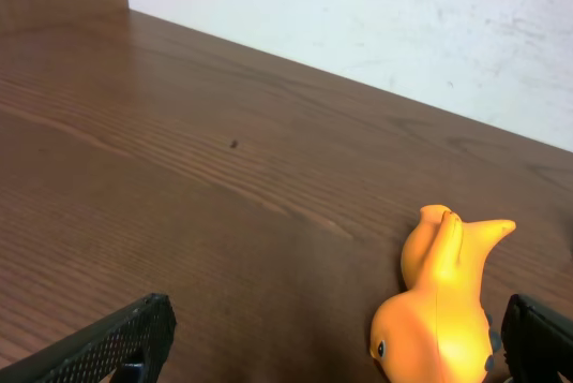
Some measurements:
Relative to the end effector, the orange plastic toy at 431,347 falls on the right.
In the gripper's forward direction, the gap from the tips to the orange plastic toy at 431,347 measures 5.8 centimeters.
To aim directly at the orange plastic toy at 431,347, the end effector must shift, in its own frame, down.
